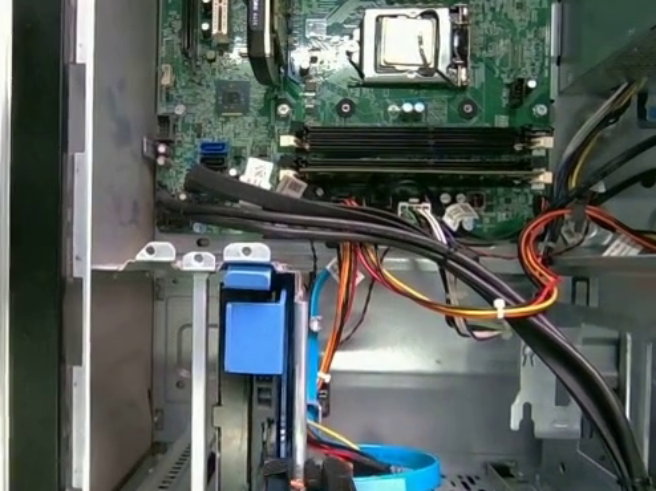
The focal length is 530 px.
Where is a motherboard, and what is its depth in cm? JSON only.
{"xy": [371, 76], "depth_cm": 32.2}
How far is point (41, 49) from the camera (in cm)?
18.0
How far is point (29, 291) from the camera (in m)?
0.181
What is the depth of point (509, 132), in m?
0.315
